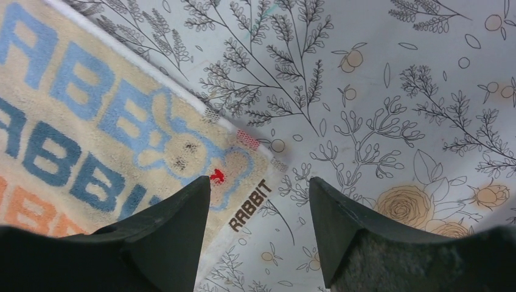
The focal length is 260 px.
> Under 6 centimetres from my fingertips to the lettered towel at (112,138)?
no
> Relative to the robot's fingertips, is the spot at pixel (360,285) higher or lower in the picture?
lower
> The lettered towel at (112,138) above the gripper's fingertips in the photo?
yes
